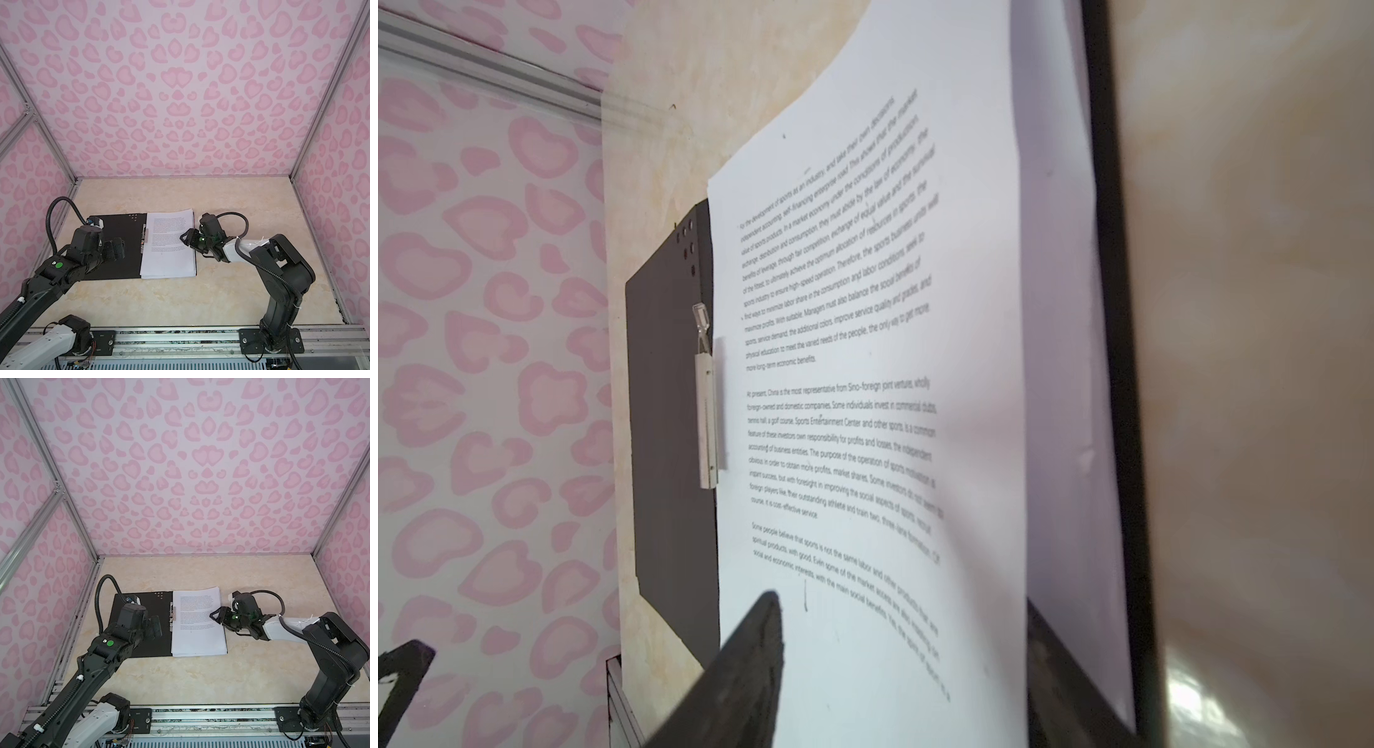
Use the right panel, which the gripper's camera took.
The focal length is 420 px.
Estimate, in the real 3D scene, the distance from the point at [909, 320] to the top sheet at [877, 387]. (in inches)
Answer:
1.1 inches
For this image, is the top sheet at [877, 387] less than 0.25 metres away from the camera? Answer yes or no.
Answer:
yes
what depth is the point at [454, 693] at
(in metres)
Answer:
0.504 metres
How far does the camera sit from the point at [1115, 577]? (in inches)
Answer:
3.7 inches
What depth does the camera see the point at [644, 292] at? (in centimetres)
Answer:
40.5 centimetres
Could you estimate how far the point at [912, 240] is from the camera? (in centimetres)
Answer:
13.6 centimetres
